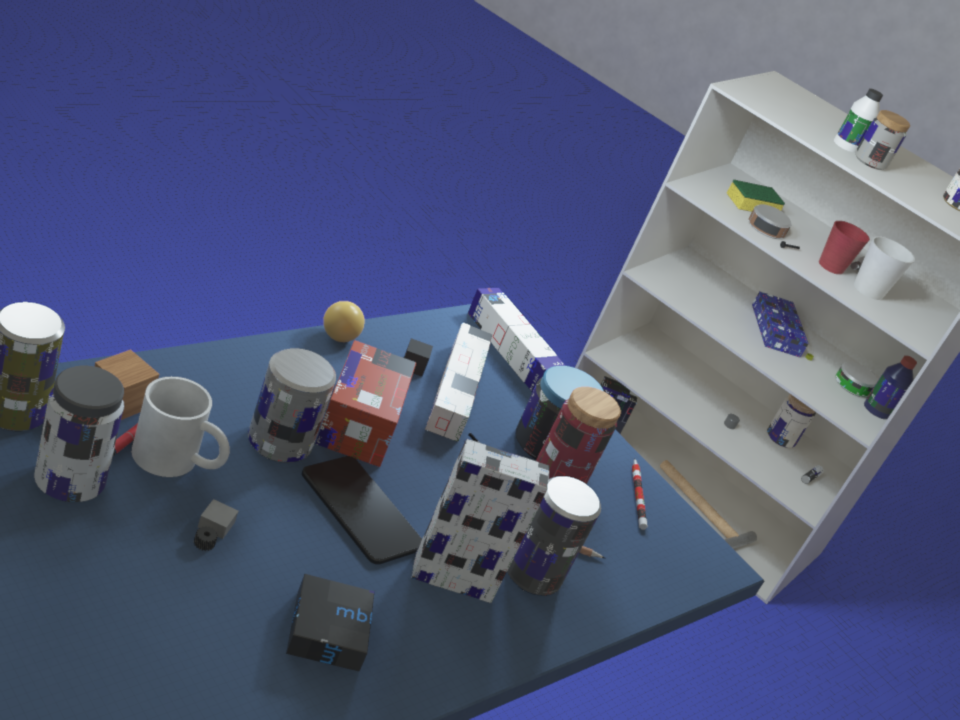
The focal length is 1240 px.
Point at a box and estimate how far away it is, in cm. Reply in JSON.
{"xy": [331, 623], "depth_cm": 117.8}
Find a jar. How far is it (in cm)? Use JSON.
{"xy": [79, 433], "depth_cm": 117.0}
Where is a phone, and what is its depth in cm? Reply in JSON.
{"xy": [362, 509], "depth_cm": 134.9}
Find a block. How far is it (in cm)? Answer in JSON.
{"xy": [218, 518], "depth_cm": 125.4}
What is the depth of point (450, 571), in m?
1.292
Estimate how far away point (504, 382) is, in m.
1.654
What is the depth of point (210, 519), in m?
1.249
